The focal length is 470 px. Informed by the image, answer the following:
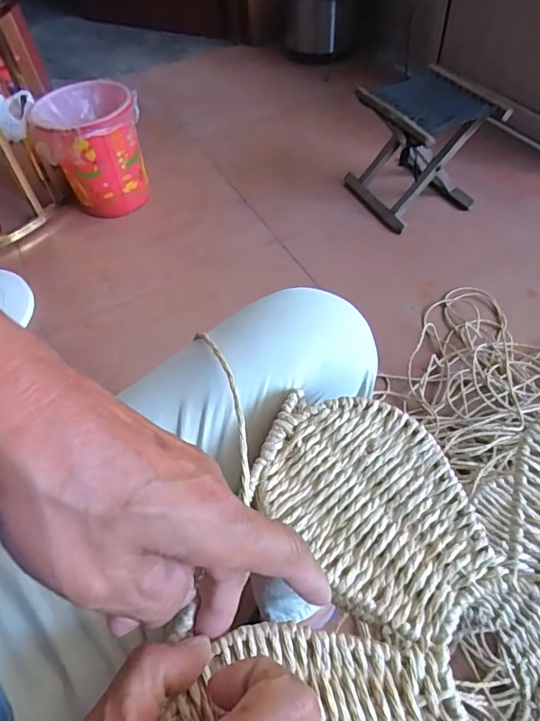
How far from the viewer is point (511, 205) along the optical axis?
3.922 feet

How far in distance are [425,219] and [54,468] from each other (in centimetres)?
116.4

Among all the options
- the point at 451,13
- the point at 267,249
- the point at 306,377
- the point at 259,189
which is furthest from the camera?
the point at 451,13

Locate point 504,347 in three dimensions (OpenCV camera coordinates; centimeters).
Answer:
(44.7, -2.4, 88.8)

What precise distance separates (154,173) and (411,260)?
29.84 inches

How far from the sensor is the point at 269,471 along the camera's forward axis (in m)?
0.290

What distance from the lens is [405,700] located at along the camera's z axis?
0.222 meters

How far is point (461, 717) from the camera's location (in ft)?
0.710

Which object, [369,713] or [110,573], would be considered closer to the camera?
[110,573]

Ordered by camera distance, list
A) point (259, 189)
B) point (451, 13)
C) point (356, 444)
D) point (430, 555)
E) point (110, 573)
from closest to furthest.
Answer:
point (110, 573) < point (430, 555) < point (356, 444) < point (259, 189) < point (451, 13)

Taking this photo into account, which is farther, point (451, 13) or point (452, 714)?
point (451, 13)

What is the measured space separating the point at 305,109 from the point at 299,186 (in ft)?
1.658

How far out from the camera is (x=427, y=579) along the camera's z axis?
25.1 centimetres

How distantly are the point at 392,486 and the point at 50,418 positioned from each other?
0.645 feet

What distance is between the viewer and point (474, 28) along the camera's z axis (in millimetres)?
1432

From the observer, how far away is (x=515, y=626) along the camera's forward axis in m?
0.329

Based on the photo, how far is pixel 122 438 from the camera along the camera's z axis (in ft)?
0.573

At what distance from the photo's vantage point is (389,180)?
4.034 ft

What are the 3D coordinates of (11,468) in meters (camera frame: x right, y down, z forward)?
(-0.085, 0.035, 0.152)

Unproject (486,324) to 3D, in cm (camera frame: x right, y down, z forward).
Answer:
(43.6, -7.3, 93.9)

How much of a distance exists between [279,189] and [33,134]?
2.007 ft

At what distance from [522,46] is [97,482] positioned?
1716 mm

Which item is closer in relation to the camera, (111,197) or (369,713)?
(369,713)
